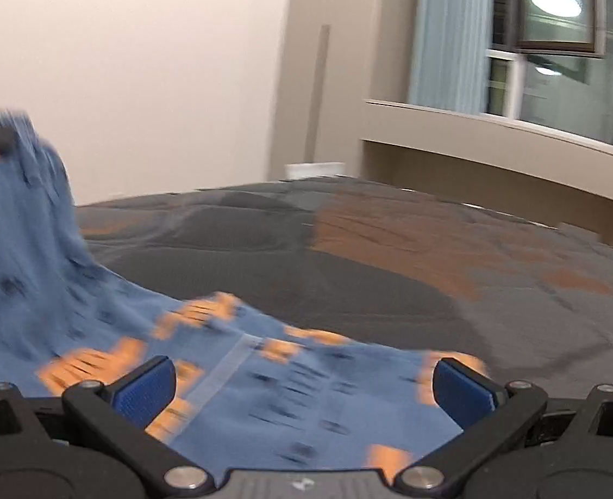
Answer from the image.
Q1. What's farther from the viewpoint: the spot at pixel <195, 124> or the grey-orange bedspread at <464, 267>?
A1. the spot at pixel <195, 124>

Q2. Need the farther of the spot at pixel <286, 411> and the spot at pixel <339, 84> from the camera.
A2. the spot at pixel <339, 84>

Q3. How far does the camera sit from the spot at pixel <70, 109>?
A3. approx. 1.26 m

